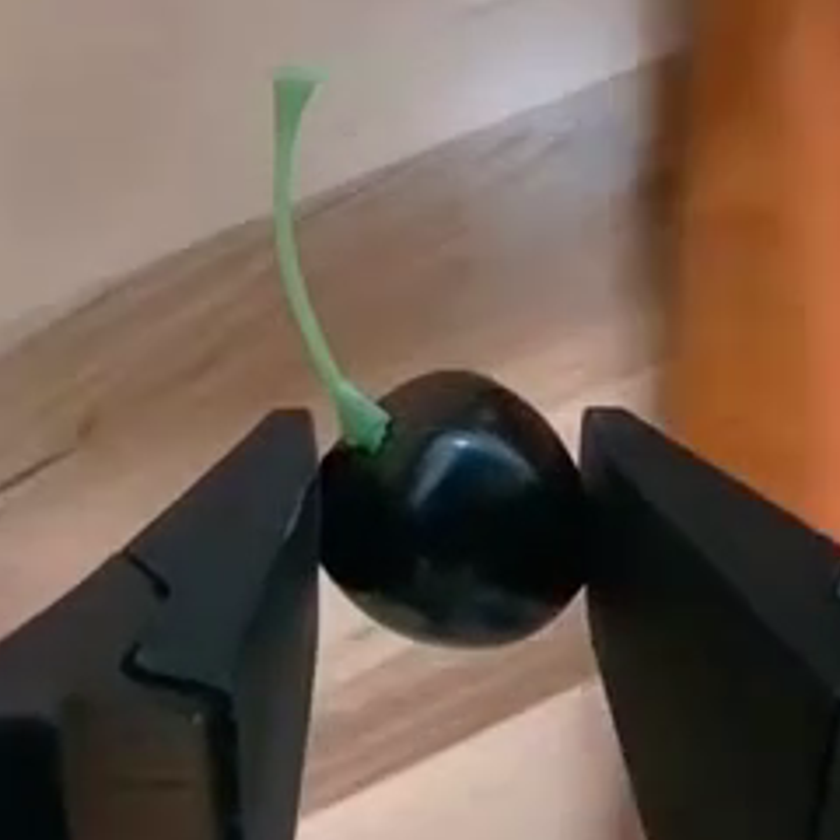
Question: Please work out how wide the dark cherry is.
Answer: 2.3 centimetres

